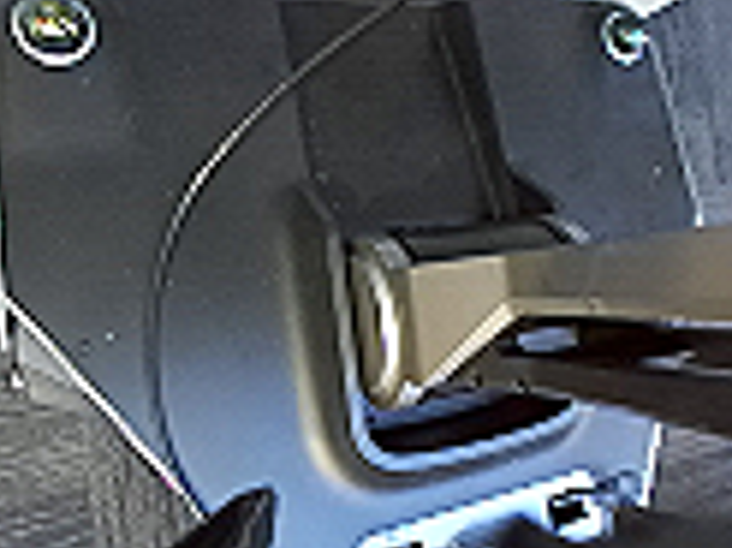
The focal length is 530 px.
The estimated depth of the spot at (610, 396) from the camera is 0.23 m.
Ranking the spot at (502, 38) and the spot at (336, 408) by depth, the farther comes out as the spot at (502, 38).
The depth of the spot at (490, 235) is 0.39 m.
